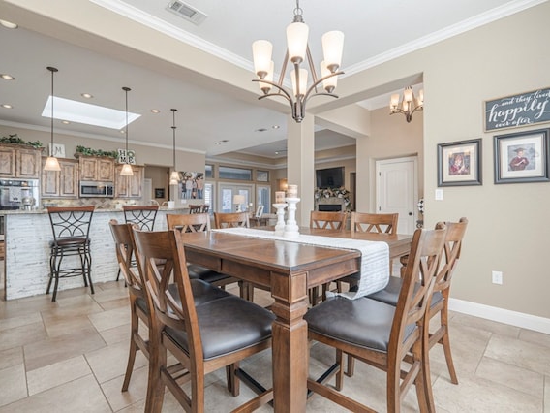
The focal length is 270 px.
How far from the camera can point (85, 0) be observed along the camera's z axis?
88.0 inches

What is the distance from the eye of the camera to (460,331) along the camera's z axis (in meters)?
2.29

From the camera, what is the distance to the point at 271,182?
40.3ft

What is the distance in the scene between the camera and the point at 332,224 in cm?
270

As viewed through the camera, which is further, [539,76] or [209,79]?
[209,79]

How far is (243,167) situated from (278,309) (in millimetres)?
10451

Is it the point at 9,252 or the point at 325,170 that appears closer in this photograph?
the point at 9,252

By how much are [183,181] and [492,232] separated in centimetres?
726

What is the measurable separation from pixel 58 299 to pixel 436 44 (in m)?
4.94

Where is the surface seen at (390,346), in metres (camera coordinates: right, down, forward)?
(0.44, 0.53, 1.04)

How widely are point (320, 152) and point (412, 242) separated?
29.7ft

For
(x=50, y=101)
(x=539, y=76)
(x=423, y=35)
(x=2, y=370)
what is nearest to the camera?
(x=2, y=370)

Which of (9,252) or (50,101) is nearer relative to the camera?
(9,252)

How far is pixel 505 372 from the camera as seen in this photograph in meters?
1.70

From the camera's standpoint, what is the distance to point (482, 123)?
263 cm

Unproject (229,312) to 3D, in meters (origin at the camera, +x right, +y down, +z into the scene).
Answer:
(-0.21, 0.49, 1.27)

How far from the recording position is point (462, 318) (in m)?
2.56

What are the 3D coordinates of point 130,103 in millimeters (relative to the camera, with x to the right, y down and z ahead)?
(-2462, -1753, 4633)

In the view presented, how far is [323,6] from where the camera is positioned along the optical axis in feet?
8.08

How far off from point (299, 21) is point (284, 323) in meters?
2.09

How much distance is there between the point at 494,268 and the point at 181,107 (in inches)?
195

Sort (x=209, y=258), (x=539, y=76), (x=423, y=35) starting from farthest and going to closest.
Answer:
(x=423, y=35) → (x=539, y=76) → (x=209, y=258)

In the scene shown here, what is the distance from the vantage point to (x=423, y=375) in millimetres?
1249
